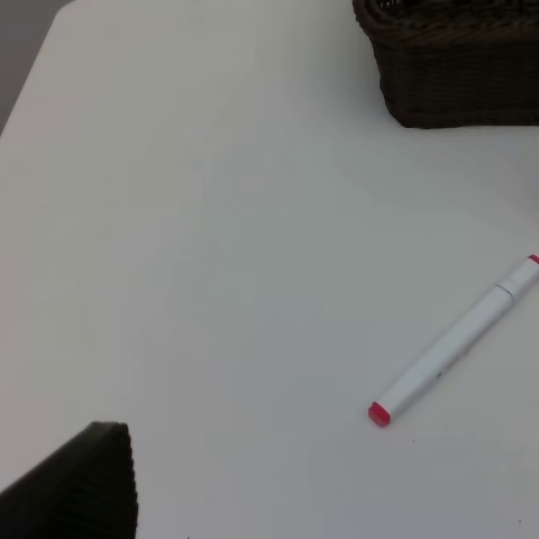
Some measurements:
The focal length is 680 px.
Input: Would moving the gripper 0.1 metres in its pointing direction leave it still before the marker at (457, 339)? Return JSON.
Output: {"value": true}
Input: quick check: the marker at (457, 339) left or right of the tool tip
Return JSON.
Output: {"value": "right"}
